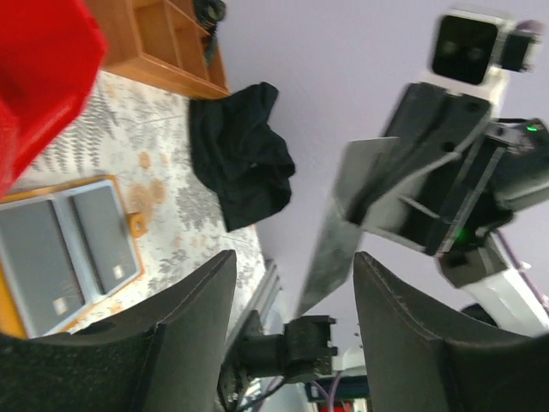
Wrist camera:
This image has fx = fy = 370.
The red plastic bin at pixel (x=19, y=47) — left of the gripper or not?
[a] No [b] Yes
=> [b]
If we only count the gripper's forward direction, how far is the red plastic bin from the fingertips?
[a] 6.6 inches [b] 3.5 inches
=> [a]
